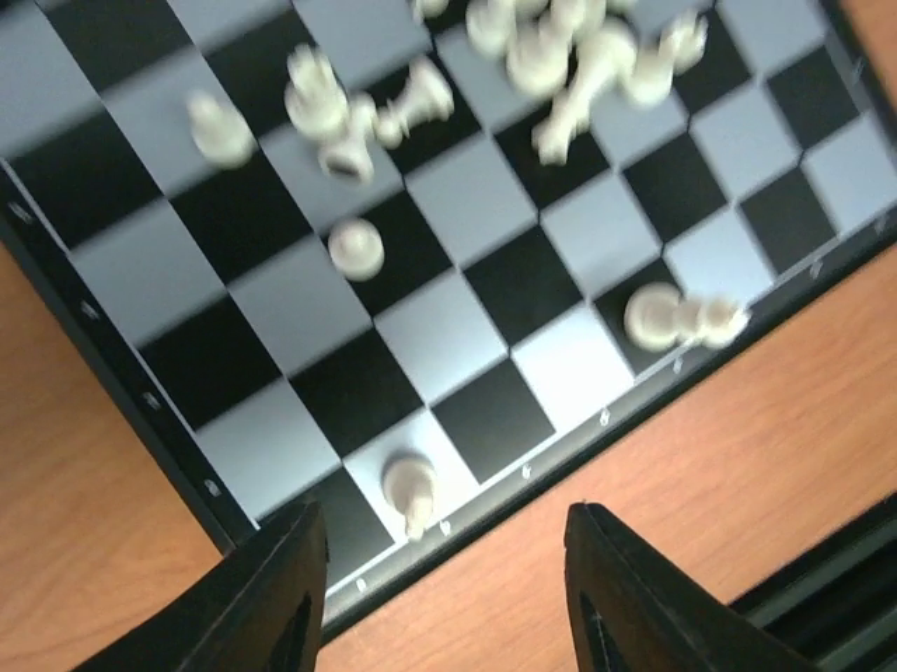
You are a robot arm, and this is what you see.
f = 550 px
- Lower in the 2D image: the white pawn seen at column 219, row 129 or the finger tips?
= the finger tips
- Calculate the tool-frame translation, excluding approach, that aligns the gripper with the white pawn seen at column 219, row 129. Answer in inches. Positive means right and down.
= (-2.5, -2.4)
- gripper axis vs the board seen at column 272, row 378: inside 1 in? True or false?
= false
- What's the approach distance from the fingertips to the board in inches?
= 2.9
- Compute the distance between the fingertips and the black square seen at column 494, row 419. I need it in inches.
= 3.3
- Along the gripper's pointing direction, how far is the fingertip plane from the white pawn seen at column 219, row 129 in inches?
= 3.5
